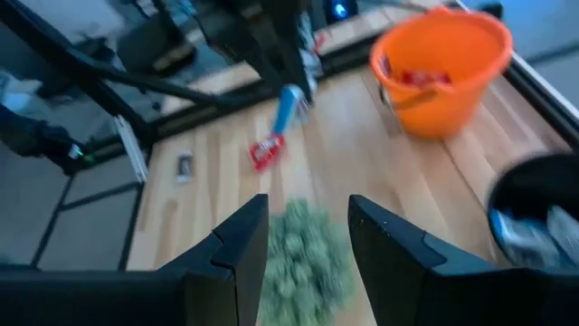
1. Distance between end-effector fingertips and the orange bucket located at (453, 42), in centimeters? No need to be exact. Digits only.
45
